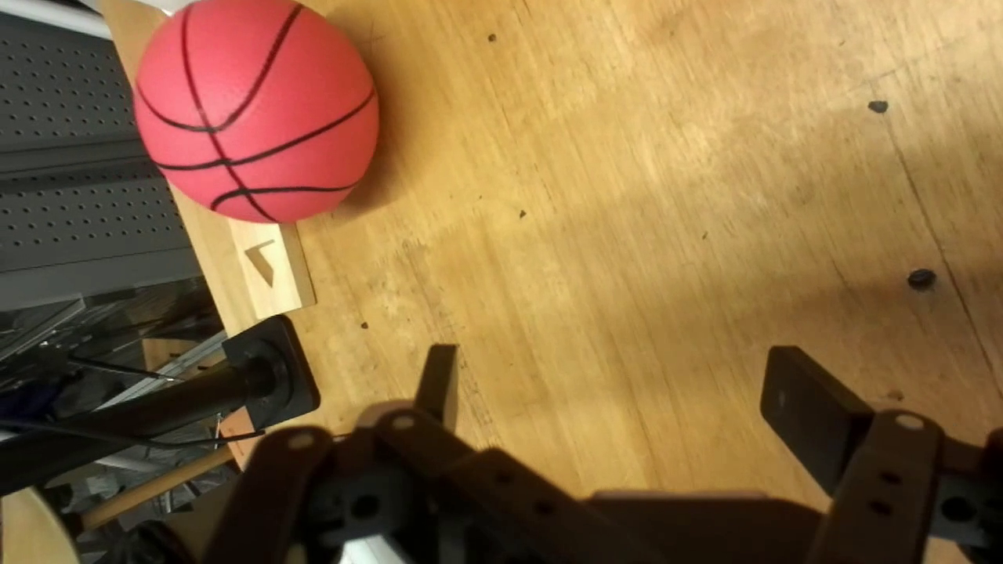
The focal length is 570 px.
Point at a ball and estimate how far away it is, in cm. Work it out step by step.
Location: (255, 92)
Edges: (135, 111), (377, 111)
Apparent size = 377 - 135 = 242 px
Physical size: about 11.9 cm
Depth = focal length * physical size / apparent size = 570 * 11.9 / 242 = 28.0 cm
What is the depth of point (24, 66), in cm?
91.6
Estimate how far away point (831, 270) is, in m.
0.240
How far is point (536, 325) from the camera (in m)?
0.316
